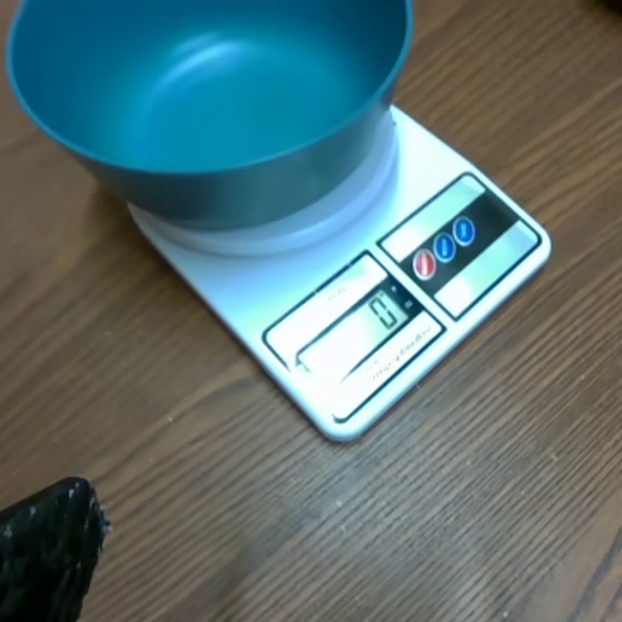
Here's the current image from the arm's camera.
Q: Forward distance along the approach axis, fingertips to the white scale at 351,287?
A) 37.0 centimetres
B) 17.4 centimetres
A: B)
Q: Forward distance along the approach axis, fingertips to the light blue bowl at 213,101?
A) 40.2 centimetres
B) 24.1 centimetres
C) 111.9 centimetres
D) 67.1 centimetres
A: B)
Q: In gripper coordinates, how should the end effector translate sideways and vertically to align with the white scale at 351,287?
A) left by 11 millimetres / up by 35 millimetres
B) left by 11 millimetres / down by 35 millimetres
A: B)
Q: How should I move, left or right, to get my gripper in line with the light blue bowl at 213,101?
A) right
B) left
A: B)
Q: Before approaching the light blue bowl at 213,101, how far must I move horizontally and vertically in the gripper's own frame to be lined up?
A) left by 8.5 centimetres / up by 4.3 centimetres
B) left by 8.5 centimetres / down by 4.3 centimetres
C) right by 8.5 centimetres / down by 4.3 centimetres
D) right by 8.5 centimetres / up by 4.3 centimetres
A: A)
